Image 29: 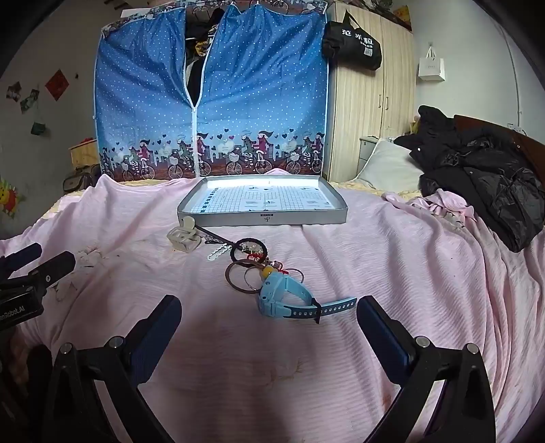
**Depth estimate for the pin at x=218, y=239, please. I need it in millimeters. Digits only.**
356

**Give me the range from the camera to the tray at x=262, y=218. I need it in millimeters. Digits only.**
395

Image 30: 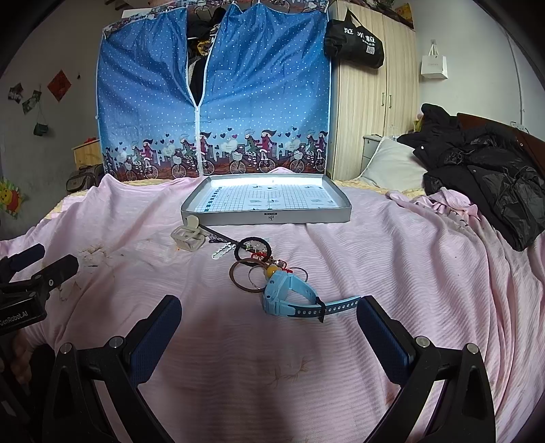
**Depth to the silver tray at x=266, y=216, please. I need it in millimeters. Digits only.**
394

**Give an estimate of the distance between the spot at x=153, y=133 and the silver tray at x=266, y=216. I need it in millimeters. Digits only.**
1089

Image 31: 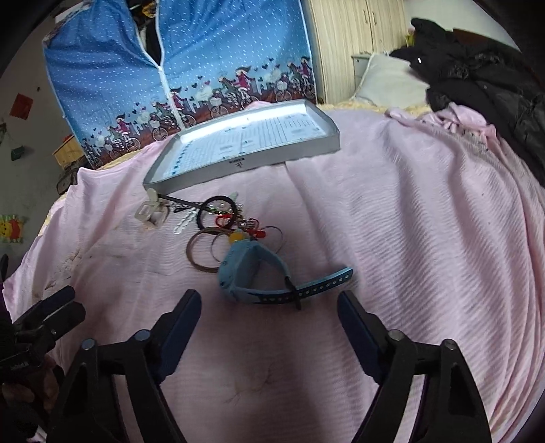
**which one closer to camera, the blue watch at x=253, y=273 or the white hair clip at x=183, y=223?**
blue watch

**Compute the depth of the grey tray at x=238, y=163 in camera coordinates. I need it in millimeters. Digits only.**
303

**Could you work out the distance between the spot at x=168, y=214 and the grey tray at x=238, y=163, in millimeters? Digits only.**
133

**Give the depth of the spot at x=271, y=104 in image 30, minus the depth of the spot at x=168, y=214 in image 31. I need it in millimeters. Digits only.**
692

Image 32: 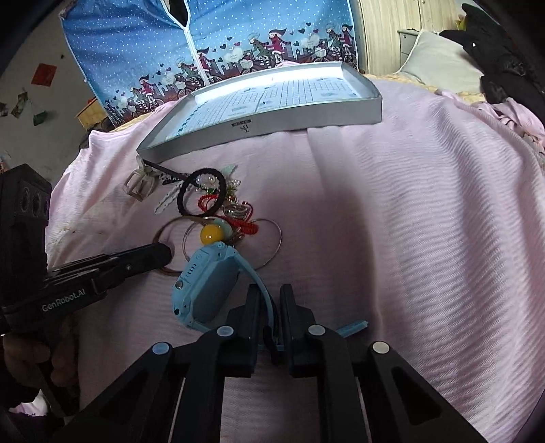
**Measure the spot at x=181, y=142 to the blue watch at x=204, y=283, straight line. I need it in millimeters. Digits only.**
212

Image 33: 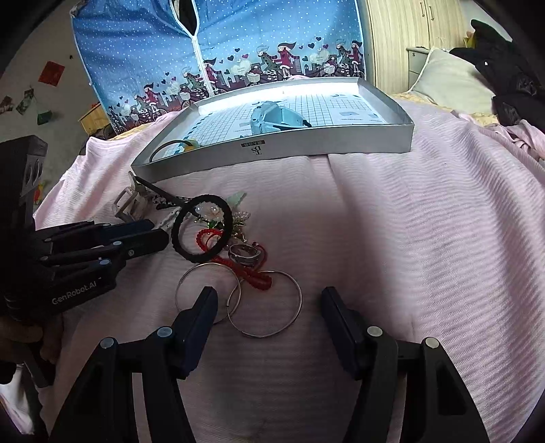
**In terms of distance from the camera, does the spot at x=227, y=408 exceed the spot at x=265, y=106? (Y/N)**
N

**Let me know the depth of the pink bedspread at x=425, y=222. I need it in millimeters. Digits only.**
111

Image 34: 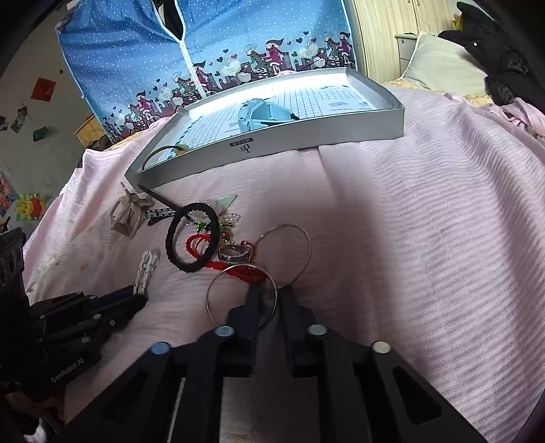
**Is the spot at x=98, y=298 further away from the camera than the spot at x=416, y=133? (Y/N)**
N

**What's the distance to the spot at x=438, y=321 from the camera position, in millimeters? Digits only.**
65

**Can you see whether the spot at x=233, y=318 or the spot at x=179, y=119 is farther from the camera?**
spot at x=179, y=119

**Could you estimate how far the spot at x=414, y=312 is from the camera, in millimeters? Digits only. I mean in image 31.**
112

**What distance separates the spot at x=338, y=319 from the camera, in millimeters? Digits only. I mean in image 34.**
91

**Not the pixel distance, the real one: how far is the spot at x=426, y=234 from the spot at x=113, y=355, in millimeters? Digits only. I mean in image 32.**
237

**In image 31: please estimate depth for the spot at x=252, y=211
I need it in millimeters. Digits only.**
259

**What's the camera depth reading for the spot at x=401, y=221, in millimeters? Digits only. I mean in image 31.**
176

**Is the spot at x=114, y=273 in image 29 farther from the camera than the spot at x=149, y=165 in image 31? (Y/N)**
N

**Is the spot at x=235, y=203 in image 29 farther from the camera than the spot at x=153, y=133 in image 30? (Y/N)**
N

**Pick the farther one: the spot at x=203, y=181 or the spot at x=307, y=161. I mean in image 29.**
spot at x=307, y=161

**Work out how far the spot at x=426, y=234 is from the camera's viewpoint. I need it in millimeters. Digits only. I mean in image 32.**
106

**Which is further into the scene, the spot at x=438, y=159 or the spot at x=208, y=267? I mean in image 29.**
spot at x=438, y=159

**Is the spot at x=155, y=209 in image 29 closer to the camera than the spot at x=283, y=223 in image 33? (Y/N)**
N

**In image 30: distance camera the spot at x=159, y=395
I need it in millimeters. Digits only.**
124

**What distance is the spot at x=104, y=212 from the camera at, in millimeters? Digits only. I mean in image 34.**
252

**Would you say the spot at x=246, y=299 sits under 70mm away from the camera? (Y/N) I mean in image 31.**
N

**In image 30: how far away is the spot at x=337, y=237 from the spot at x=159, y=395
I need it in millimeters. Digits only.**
348

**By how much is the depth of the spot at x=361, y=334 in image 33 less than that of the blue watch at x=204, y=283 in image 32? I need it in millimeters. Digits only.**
41

